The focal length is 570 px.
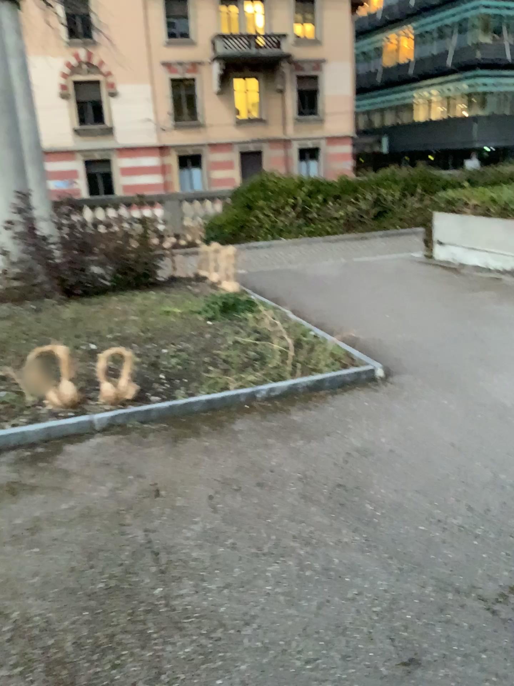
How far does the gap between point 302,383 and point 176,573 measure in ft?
5.30

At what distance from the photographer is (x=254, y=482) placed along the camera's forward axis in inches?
105

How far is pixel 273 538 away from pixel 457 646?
777 mm

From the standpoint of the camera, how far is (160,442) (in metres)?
3.11

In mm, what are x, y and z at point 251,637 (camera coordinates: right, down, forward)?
(-13, 957, 1799)

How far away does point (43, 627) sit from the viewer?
6.23 ft

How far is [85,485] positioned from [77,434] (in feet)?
1.82

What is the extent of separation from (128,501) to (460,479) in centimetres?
150

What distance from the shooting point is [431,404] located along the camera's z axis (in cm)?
332

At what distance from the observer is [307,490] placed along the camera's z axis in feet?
8.42

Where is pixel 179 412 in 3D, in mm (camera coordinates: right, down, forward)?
(-461, 465, 3422)

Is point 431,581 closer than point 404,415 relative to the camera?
Yes

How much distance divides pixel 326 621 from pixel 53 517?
4.29 ft

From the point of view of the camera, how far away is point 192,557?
2170mm

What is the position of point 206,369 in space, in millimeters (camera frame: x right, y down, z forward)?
(-347, 239, 3961)

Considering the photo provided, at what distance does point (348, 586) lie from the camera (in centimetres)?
197

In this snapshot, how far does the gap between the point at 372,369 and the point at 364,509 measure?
1.38 metres

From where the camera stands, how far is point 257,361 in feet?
13.3

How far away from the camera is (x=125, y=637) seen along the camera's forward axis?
1831 mm

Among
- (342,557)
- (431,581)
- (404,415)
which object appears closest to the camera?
(431,581)

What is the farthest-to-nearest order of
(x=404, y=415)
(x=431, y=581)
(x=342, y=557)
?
1. (x=404, y=415)
2. (x=342, y=557)
3. (x=431, y=581)

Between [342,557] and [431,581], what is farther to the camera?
[342,557]
